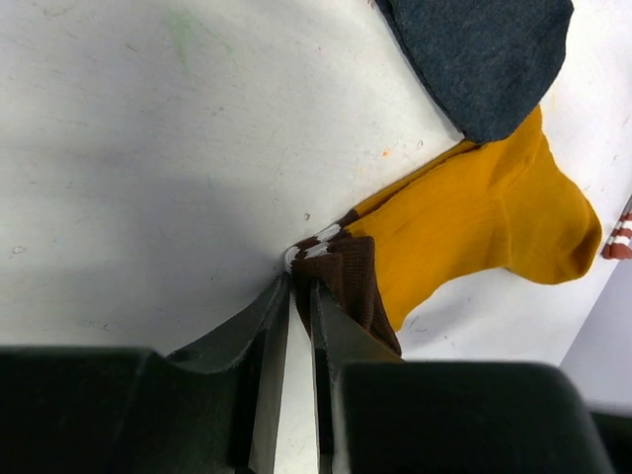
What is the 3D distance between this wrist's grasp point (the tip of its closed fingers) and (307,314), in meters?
0.02

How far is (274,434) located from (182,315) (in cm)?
4.9

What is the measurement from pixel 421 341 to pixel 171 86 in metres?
0.21

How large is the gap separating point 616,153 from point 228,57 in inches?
14.80

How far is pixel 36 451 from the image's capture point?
2.9 cm

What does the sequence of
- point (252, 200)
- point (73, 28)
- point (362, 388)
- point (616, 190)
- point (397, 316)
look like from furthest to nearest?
point (616, 190) → point (397, 316) → point (252, 200) → point (73, 28) → point (362, 388)

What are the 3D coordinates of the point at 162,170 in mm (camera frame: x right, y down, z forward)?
(-42, -19, 107)

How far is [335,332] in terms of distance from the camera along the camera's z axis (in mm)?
91

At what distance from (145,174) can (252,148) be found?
0.108ft

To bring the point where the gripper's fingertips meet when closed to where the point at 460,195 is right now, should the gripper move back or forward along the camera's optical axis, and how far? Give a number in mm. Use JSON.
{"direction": "forward", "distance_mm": 43}

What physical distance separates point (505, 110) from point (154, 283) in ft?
0.54

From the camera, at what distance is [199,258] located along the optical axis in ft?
0.41

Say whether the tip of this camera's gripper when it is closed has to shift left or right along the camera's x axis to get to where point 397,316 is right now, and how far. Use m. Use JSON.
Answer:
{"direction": "right", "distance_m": 0.049}

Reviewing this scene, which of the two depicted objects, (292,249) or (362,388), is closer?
(362,388)

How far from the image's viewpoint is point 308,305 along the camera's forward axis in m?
0.15

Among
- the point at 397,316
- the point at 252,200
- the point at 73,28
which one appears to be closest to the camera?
the point at 73,28

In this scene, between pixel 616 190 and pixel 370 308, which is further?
pixel 616 190

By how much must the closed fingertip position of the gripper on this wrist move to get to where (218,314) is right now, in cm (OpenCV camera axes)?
(-2.9, 1.0, -0.9)

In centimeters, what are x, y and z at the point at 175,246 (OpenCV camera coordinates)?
(-4.3, 0.2, 11.9)

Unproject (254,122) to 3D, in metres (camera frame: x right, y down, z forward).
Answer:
(-0.018, -0.036, 0.118)

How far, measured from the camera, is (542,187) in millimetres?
245

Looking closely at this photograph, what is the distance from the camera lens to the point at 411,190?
171 millimetres

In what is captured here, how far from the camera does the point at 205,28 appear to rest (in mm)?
99

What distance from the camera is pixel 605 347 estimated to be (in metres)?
0.59

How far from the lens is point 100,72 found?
0.09 m

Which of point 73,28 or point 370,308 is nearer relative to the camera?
point 73,28

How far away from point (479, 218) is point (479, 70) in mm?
77
